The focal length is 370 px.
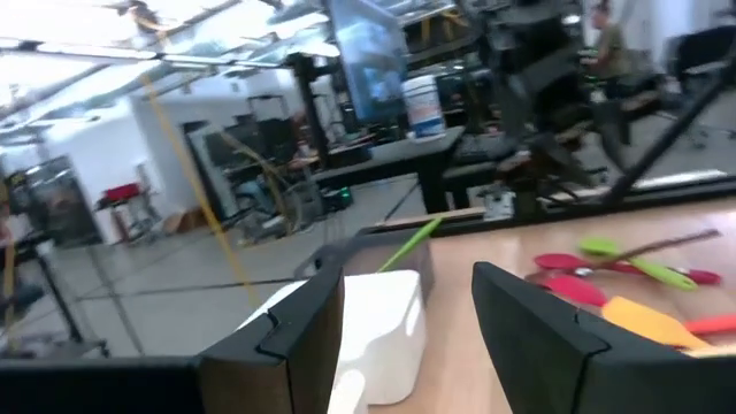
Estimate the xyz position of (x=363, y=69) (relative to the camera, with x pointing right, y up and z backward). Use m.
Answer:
(-0.022, 0.444, -1.165)

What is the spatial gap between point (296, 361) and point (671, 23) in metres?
4.897

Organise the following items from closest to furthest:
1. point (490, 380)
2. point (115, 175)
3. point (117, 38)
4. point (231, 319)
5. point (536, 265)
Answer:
1. point (490, 380)
2. point (536, 265)
3. point (231, 319)
4. point (117, 38)
5. point (115, 175)

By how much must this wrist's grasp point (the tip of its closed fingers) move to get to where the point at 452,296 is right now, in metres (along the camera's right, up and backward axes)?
(0.105, -0.101, -0.416)

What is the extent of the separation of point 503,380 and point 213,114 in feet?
17.537

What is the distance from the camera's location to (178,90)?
466.8cm

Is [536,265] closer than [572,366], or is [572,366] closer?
[572,366]

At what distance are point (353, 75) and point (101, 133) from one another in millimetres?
5117

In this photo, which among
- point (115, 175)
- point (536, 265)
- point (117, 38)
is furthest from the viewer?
point (115, 175)

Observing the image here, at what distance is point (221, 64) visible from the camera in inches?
184.15

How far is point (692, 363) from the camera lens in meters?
0.041

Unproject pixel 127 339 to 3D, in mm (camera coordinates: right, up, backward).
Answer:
(-1676, -882, -2535)

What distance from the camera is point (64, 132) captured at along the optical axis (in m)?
4.710

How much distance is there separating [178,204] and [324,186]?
4.646 metres

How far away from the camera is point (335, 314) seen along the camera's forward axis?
0.295 ft

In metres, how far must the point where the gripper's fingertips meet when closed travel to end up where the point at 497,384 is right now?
0.294

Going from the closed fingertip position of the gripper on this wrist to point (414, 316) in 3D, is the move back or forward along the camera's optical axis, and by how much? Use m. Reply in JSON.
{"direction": "forward", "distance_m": 0.276}

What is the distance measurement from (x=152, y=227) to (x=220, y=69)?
7.553 ft

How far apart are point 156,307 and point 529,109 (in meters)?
3.347

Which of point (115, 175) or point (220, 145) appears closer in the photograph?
point (220, 145)

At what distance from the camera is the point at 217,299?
2842 mm

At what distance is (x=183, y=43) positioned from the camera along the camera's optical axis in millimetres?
4560

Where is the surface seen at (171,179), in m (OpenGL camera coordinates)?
(-2.722, 0.429, -5.069)

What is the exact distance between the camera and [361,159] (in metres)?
1.209

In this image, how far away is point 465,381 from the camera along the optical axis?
36.0 centimetres

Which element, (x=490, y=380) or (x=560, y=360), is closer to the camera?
(x=560, y=360)

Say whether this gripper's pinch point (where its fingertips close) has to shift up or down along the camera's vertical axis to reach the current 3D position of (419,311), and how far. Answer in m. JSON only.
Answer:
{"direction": "down", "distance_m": 0.088}
